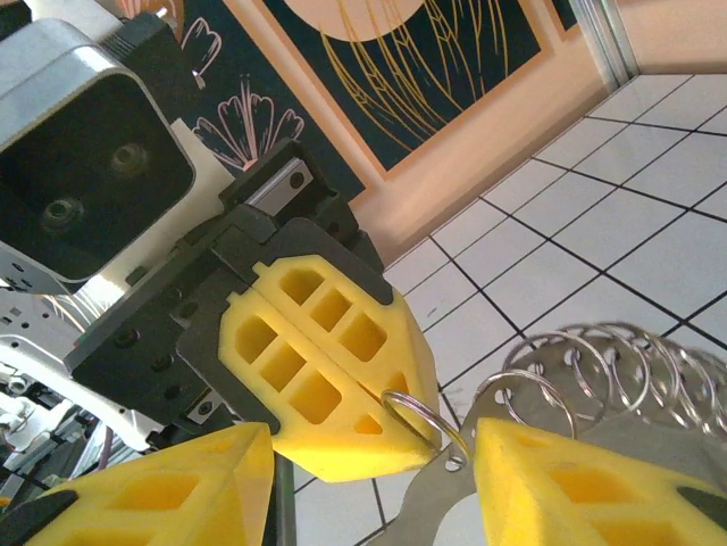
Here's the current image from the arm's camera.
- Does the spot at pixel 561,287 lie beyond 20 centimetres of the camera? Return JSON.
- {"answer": true}
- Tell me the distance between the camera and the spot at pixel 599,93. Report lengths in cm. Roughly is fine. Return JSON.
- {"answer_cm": 74}
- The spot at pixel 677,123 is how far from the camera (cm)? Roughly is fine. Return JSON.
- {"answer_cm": 54}
